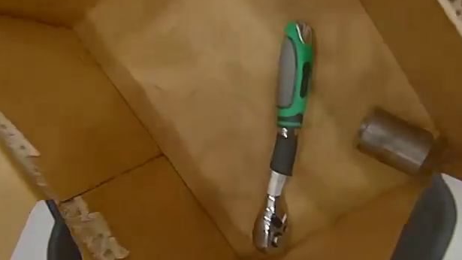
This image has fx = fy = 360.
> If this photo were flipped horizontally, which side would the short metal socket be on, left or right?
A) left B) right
A
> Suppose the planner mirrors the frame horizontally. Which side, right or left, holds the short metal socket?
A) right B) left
B
